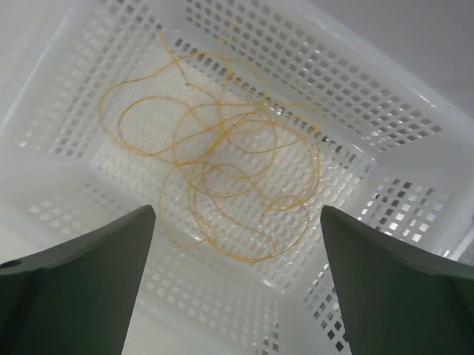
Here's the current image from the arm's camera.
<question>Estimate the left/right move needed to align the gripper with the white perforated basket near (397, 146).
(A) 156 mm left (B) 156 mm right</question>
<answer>(B)</answer>
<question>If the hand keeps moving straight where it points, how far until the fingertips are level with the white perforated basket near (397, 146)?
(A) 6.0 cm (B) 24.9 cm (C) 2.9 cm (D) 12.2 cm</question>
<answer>(D)</answer>
